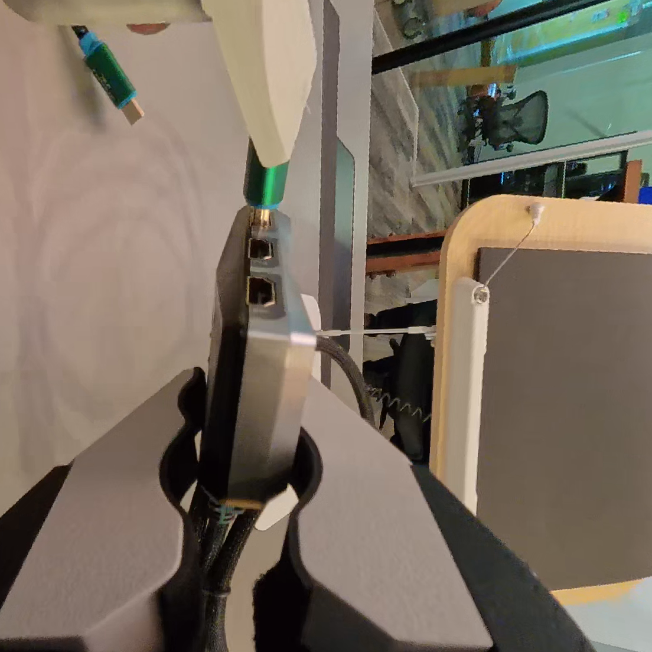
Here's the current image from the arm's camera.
I'm trying to figure out if the surface at (49, 38) or the surface at (529, 638) is closer to the camera. Which? -> surface at (529, 638)
I need the actual distance from the surface at (647, 591) to the surface at (143, 641), not the on-screen one. Use cm. -> 518.9
Tell me which of the surface at (647, 591) and the surface at (326, 627) is more distant from the lens. -> surface at (647, 591)
quick check: the surface at (369, 301) or the surface at (143, 641) closer to cam? -> surface at (143, 641)
please estimate depth for the surface at (278, 284)
Use cm. -> 10.1
